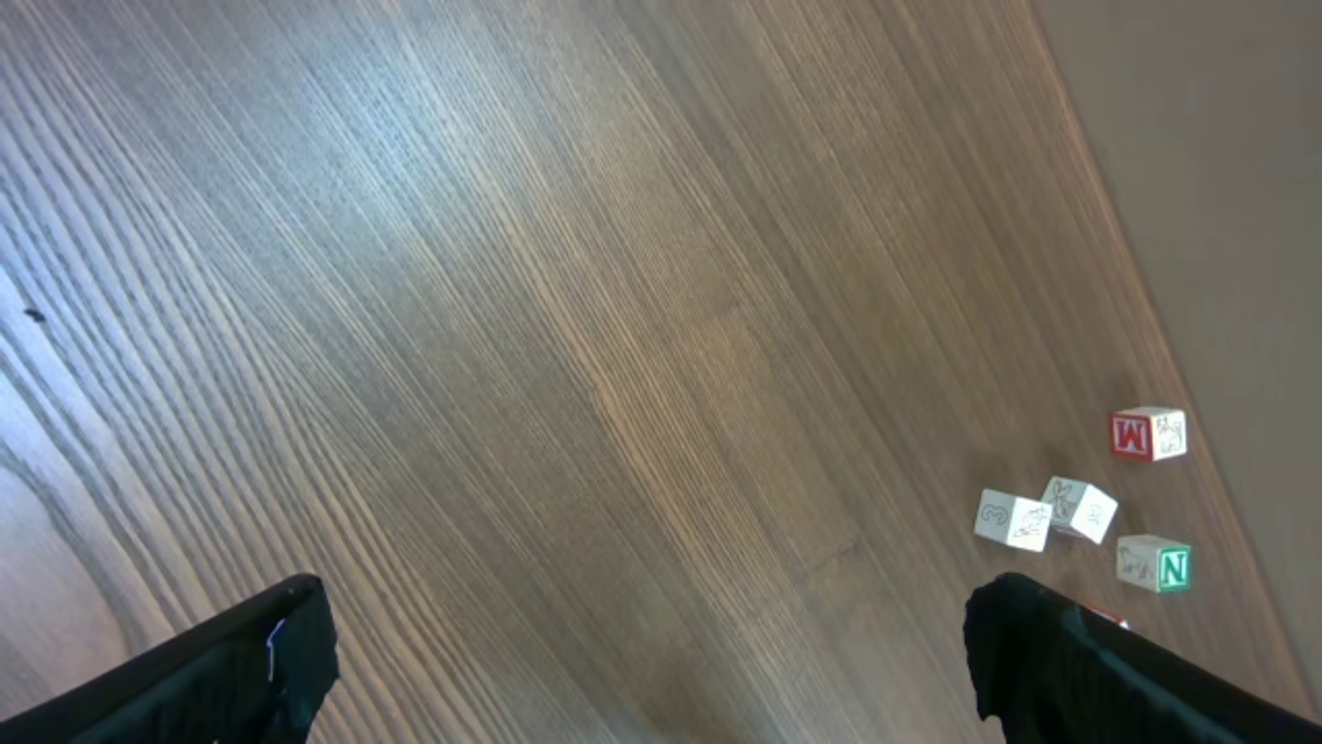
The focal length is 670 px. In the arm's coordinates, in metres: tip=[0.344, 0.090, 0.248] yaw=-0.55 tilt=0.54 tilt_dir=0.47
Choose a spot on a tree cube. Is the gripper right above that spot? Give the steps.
Tree cube: at (1013, 523)
Going straight down, the gripper lands at: (510, 435)
Offset right in the picture ≈ 0.298 m
Offset up in the picture ≈ -0.058 m
Picture right, in the arm's axes = (cos(yaw), sin(yaw)) = (cos(-0.55), sin(-0.55)) = (0.853, -0.523)
Picture up, in the arm's axes = (-sin(yaw), cos(yaw)) = (0.523, 0.853)
Move = offset right * picture right + offset up * picture up = 0.298 * (0.853, -0.523) + (-0.058) * (0.523, 0.853) = (0.224, -0.205) m
New position = tip + move = (0.344, 0.090) + (0.224, -0.205) = (0.568, -0.115) m
Distance to move = sqrt(0.224^2 + (-0.205)^2) = 0.304 m
Lined up (within 0.02 m)? 0.304 >= 0.02, so no
